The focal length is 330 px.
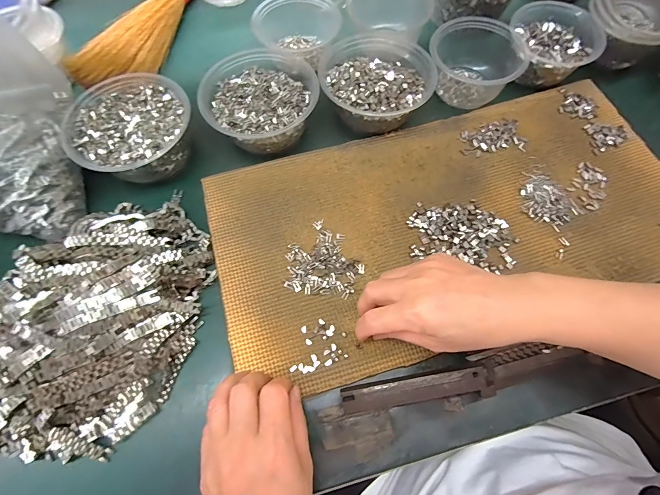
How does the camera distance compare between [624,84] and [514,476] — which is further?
[624,84]

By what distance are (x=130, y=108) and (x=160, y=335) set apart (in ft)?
0.889

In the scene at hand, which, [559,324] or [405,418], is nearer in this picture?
[559,324]

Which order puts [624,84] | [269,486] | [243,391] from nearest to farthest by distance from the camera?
[269,486]
[243,391]
[624,84]

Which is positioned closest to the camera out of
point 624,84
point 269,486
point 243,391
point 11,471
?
point 269,486

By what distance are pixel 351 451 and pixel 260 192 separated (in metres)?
0.280

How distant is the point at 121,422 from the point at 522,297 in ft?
1.154

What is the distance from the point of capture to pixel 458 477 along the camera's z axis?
0.316 meters

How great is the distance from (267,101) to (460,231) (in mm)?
265

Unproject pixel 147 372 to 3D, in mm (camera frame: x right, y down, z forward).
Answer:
(-170, 117, 303)

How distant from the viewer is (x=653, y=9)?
0.423 m

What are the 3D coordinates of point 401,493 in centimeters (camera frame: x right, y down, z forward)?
(7.9, 27.0, 35.6)

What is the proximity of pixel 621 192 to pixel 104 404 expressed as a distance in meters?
0.569

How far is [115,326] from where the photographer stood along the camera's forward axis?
28.6cm

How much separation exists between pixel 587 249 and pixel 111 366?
1.579 feet

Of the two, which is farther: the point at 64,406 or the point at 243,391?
the point at 64,406

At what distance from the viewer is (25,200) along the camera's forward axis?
0.331m

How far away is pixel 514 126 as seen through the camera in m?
0.406

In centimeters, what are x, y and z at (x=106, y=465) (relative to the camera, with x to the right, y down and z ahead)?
(-19.3, 18.9, 28.1)

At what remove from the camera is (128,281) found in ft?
0.979

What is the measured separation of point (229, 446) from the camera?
22.8cm

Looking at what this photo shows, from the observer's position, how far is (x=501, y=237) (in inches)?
13.81

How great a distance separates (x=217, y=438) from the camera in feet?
0.771
